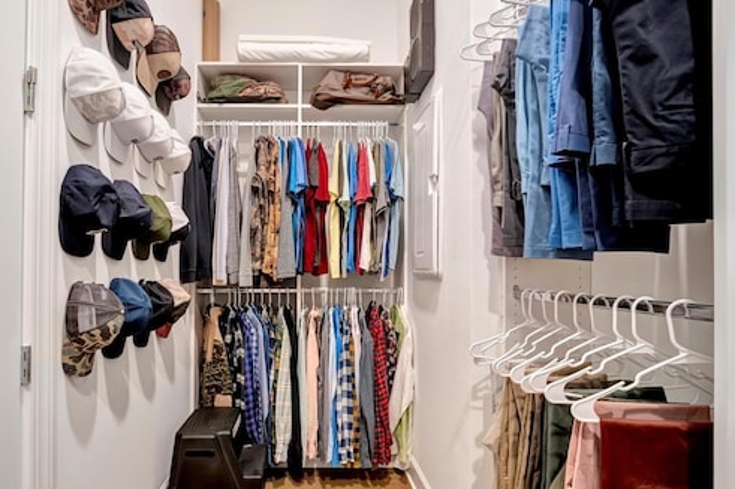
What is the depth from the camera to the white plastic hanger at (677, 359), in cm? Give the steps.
Edge pixels: (576, 419), (702, 354)
True size parallel to the image plane ~ 26.7 cm
Size in pixels = sqrt((702 - 576)**2 + (419 - 354)**2) = 142 px
Focal length ~ 400 px
Distance = focal length * true size / size in pixels = 400 * 26.7 / 142 = 75.2 cm
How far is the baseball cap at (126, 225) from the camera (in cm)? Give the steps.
Edge pixels: (128, 181), (114, 260)
True size parallel to the image plane ~ 25.2 cm
Size in pixels = sqrt((128 - 114)**2 + (260 - 181)**2) = 80 px
Distance = focal length * true size / size in pixels = 400 * 25.2 / 80 = 126.0 cm
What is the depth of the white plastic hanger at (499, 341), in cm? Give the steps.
Edge pixels: (533, 293), (472, 360)
True size parallel to the image plane ~ 30.1 cm
Size in pixels = sqrt((533 - 472)**2 + (360 - 293)**2) = 91 px
Distance = focal length * true size / size in pixels = 400 * 30.1 / 91 = 132.3 cm
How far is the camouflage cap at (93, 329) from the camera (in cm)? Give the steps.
Edge pixels: (93, 282), (84, 376)
True size parallel to the image plane ~ 26.9 cm
Size in pixels = sqrt((93 - 84)**2 + (376 - 282)**2) = 94 px
Distance = focal length * true size / size in pixels = 400 * 26.9 / 94 = 114.5 cm
